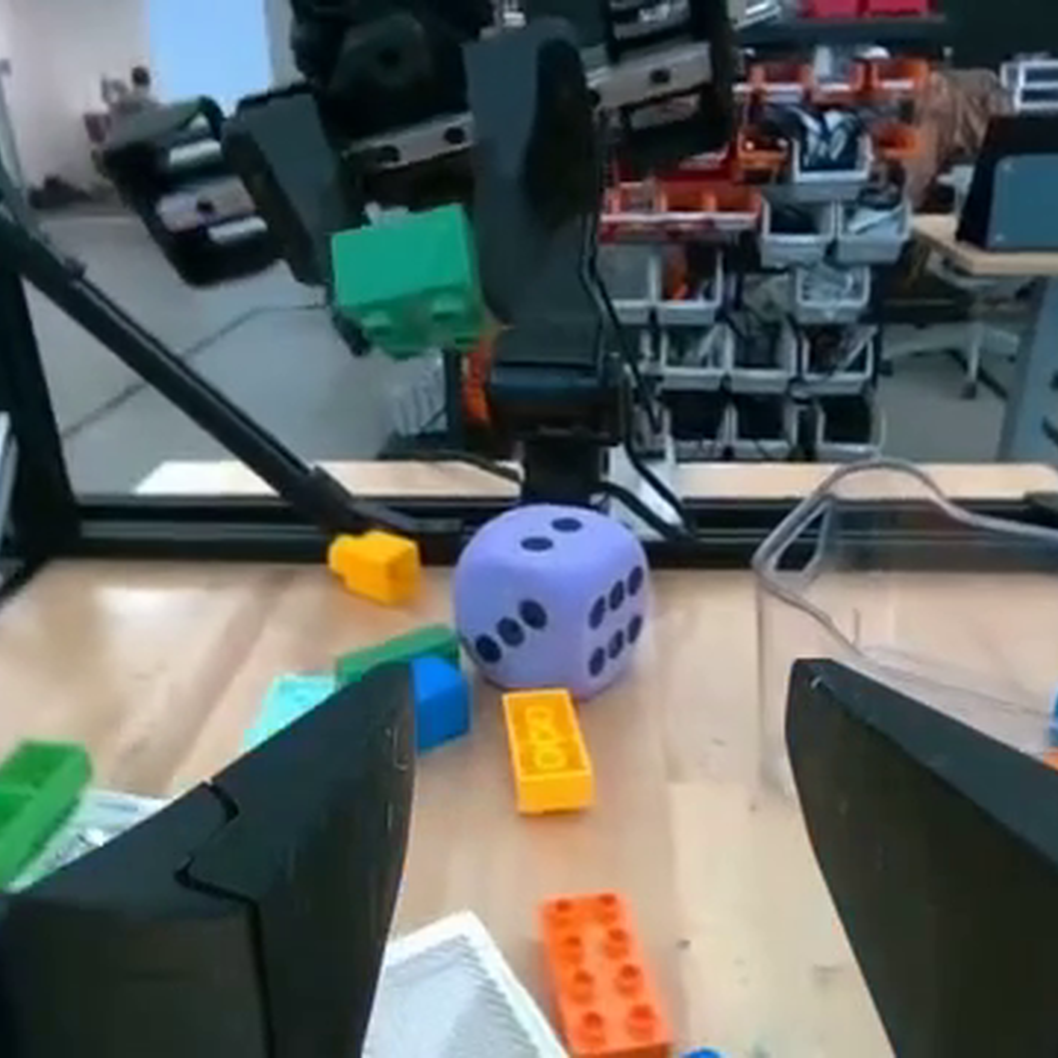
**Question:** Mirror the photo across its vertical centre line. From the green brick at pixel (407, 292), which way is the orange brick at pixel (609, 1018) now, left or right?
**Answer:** Left.

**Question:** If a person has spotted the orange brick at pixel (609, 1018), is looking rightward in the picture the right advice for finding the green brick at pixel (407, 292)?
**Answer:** No.

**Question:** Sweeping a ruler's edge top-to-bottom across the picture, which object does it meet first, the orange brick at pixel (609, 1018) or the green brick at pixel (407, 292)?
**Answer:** The green brick.

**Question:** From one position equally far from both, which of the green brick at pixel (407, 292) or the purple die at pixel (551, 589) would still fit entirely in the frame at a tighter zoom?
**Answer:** The green brick.

